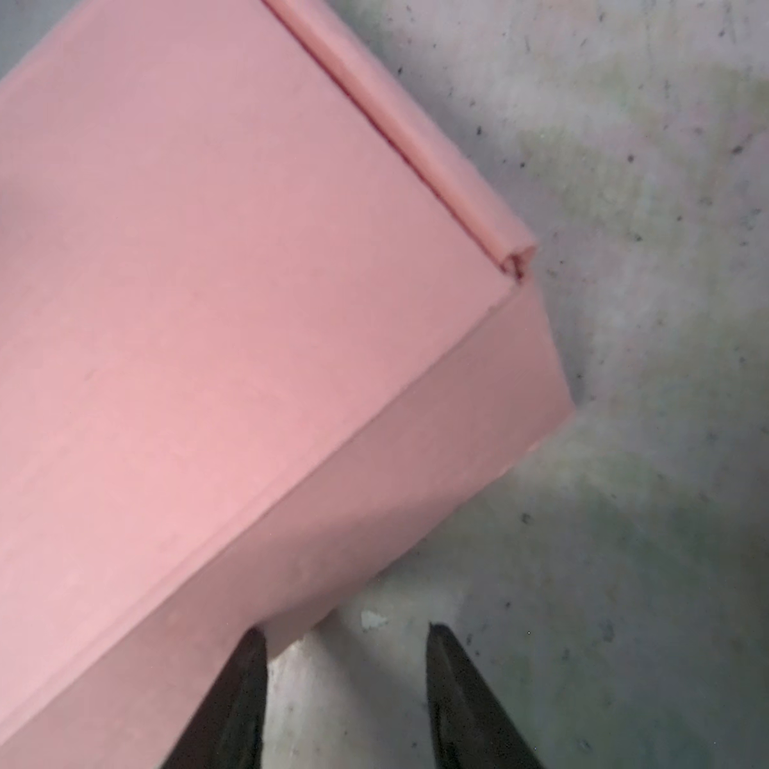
Q: How far is the finished pink box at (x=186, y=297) from the end of the gripper fingers? No need to be exact.
A: 3 inches.
